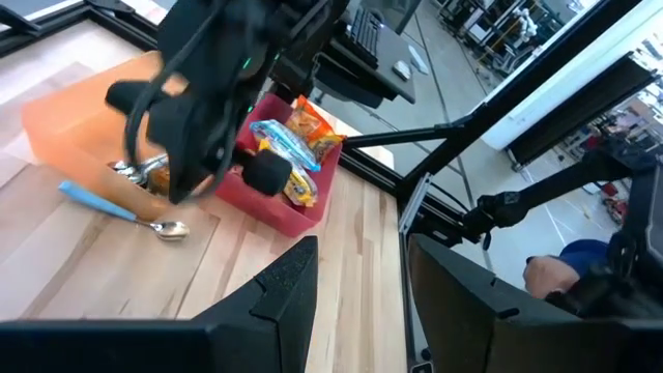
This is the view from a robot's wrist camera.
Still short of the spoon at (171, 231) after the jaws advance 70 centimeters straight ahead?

no

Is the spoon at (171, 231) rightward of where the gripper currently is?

no

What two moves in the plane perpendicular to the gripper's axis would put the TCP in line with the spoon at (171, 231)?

22.9 centimeters to the left, then 15.0 centimeters down

